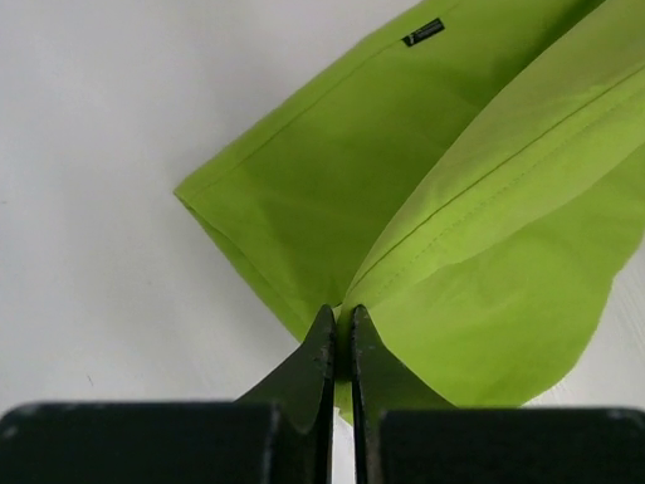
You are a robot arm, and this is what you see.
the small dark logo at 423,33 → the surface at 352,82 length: 6.7 cm.
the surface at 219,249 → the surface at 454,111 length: 21.4 cm.
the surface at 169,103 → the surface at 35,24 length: 10.8 cm.
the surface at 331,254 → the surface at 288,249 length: 3.3 cm.
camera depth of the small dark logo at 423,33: 38.0 cm.
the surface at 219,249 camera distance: 39.4 cm.
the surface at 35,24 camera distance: 37.3 cm.
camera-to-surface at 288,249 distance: 38.1 cm.
